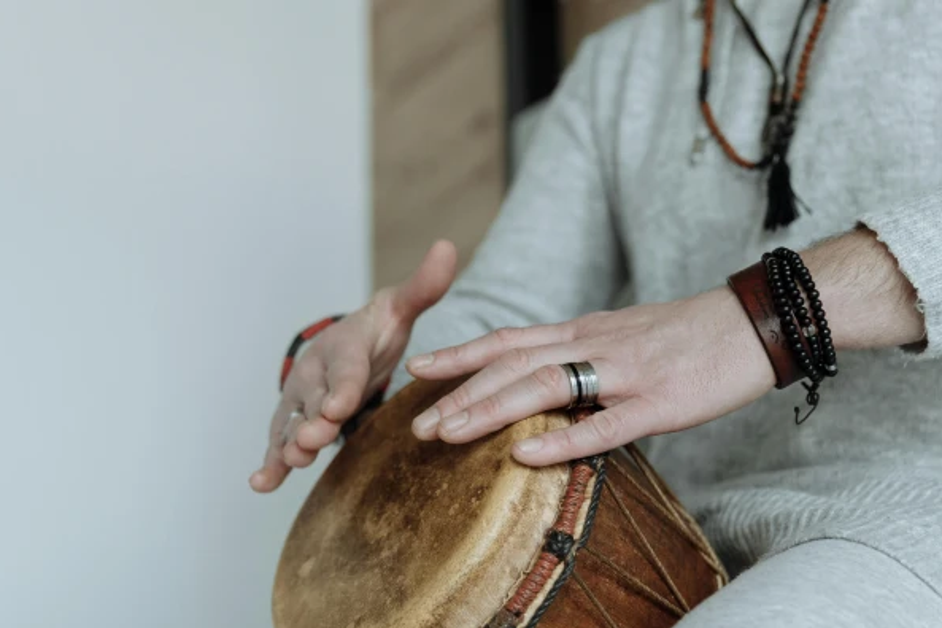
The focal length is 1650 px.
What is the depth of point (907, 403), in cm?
93.6
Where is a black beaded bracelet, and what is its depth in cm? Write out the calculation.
Position in the image: (801, 321)
Edges: (782, 248), (817, 406)
Span in the image = sqrt((817 - 782)**2 + (406 - 248)**2) = 162 px
True span ~ 8.2 cm
Distance = focal length * true span / span in the image = 1650 * 8.2 / 162 = 83.5 cm
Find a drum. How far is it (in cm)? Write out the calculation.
Position in the image: (480, 585)
Edges: (274, 598), (721, 573)
Span in the image = sqrt((721 - 274)**2 + (598 - 573)**2) = 448 px
True span ~ 23.1 cm
Distance = focal length * true span / span in the image = 1650 * 23.1 / 448 = 85.1 cm
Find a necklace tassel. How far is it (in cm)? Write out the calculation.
Position in the image: (780, 196)
Edges: (780, 153), (780, 226)
Span in the image = 226 - 153 = 73 px
True span ~ 4.4 cm
Distance = focal length * true span / span in the image = 1650 * 4.4 / 73 = 99.5 cm
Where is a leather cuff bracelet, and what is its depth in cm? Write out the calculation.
Position in the image: (766, 321)
Edges: (744, 269), (791, 383)
Span in the image = sqrt((791 - 744)**2 + (383 - 269)**2) = 123 px
True span ~ 6.3 cm
Distance = focal length * true span / span in the image = 1650 * 6.3 / 123 = 84.5 cm
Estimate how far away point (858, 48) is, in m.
0.989
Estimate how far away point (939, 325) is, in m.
0.827
